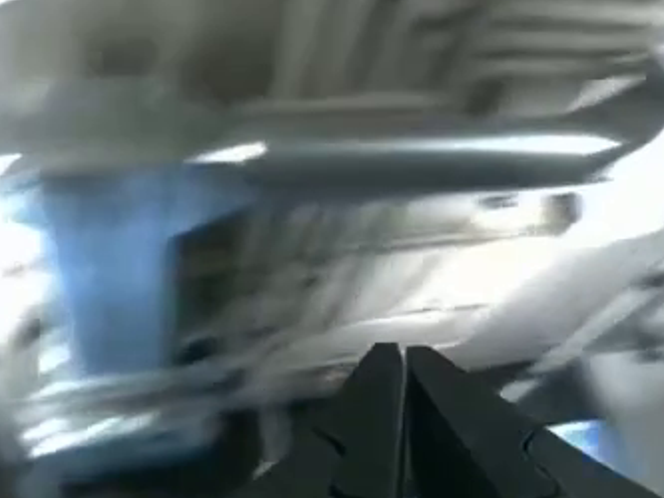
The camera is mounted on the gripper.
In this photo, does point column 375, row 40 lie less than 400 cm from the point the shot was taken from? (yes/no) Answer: Yes
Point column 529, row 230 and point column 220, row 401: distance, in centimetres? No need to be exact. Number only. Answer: 180
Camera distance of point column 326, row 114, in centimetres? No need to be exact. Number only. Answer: 197
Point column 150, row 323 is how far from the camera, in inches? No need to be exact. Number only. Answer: 94
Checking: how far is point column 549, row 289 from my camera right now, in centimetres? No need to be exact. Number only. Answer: 332
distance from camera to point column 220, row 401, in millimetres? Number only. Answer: 3430
